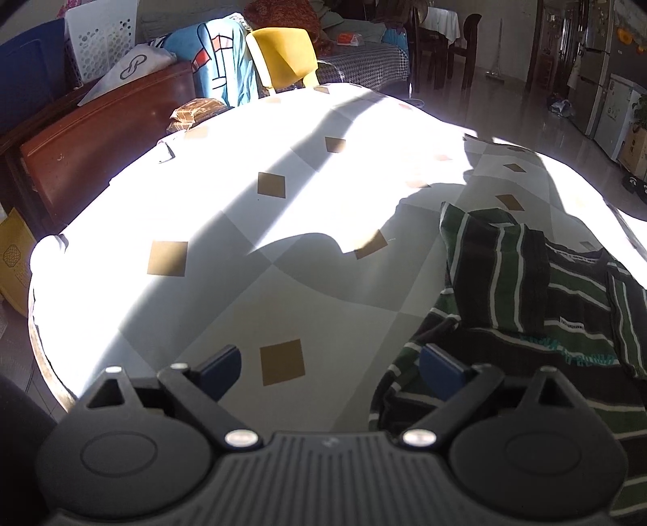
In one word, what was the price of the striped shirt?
Unknown
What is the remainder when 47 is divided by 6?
The remainder is 5.
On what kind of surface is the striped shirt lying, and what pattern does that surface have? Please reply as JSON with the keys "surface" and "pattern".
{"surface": "table", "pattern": "pale diamond checks with small brown squares"}
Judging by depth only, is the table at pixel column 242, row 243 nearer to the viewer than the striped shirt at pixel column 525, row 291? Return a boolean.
False
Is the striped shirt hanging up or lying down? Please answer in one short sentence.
The striped shirt is lying down.
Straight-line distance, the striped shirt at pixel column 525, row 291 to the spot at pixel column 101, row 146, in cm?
70.6
